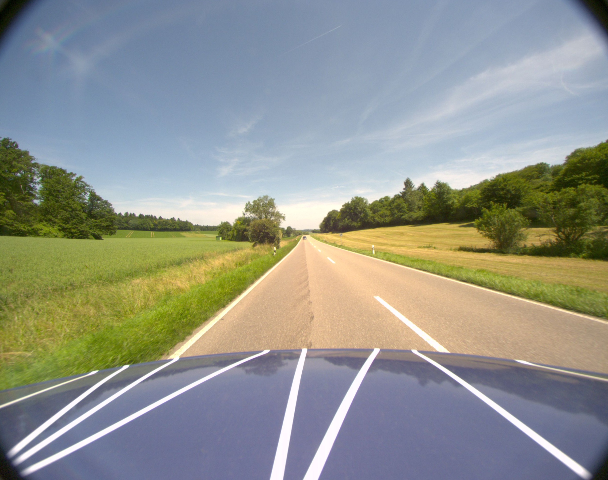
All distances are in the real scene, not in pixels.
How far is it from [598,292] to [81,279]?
23195mm

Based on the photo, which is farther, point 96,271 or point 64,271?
point 96,271

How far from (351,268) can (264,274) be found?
186 inches

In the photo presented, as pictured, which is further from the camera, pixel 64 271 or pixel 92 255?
pixel 92 255

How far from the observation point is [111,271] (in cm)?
1237

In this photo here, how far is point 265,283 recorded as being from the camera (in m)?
8.35

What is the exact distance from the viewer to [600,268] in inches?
619

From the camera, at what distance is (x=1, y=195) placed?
54.8m

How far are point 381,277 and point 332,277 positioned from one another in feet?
6.86

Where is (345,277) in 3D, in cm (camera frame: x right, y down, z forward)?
(170, 149, 900)

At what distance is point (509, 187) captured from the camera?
60292mm

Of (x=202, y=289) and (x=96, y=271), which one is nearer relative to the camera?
(x=202, y=289)

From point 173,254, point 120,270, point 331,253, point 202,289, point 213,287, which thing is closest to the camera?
point 213,287

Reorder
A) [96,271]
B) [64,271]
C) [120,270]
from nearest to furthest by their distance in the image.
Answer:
1. [64,271]
2. [96,271]
3. [120,270]

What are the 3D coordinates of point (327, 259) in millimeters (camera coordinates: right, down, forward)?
(1773, 1345, 16853)

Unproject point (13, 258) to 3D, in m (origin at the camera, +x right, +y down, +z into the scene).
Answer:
(-16.69, 0.92, 12.23)

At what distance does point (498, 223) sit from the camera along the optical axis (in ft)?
88.9

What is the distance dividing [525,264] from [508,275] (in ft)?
23.5

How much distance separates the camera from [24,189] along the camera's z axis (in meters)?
64.9

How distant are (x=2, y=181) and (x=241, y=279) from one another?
9283 centimetres

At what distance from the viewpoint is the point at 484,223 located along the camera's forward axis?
95.0 ft

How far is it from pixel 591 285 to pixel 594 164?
59.6m

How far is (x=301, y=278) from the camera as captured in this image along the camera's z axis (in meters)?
9.04
